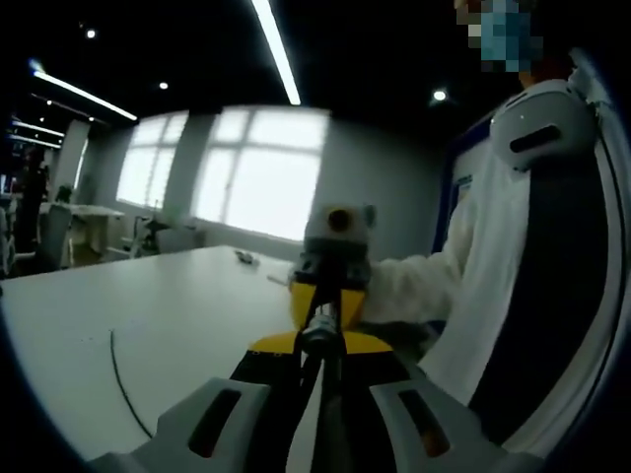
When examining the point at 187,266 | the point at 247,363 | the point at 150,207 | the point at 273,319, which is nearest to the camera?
the point at 247,363

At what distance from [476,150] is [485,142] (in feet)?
0.552

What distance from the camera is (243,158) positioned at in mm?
2442

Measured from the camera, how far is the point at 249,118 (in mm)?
2394

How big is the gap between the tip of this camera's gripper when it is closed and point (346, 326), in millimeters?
22

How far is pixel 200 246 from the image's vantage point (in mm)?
2574

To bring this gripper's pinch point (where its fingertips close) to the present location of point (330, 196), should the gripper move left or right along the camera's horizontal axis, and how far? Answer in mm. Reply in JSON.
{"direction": "right", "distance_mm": 139}

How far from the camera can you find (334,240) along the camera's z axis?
0.778 ft

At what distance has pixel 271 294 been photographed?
1085 mm

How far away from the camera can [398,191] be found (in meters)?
2.282

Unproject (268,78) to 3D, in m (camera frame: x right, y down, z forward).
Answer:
(-0.630, -2.033, 2.028)

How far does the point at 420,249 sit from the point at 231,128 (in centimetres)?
294.6

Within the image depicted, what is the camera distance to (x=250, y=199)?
247.9 centimetres

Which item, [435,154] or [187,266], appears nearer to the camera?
[187,266]

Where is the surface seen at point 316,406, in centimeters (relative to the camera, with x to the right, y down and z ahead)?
(-0.3, 39.4, 37.2)

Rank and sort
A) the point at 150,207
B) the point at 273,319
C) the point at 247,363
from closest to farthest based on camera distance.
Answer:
the point at 247,363 < the point at 273,319 < the point at 150,207

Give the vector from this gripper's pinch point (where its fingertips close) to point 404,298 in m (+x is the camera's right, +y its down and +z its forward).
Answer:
(0.142, 0.042, 0.205)

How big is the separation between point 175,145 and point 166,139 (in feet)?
0.994

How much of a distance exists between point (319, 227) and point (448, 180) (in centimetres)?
252.9

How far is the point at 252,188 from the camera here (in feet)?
8.090

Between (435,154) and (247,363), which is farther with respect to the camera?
(435,154)

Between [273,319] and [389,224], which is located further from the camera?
[389,224]

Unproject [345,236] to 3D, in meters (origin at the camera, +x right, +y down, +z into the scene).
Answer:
(0.031, -0.001, 0.237)

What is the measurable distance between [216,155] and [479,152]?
3.168 m

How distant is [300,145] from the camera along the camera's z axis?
2.382 m

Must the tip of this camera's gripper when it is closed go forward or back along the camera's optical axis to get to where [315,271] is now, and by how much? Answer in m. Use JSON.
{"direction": "forward", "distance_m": 0.089}

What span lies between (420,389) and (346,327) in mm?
82
